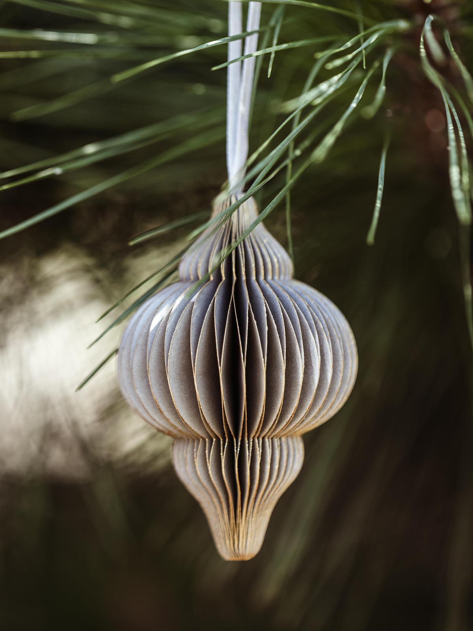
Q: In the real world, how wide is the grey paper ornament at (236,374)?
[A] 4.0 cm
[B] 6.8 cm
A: [B] 6.8 cm
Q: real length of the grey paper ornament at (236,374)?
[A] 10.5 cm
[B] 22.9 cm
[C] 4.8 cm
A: [A] 10.5 cm
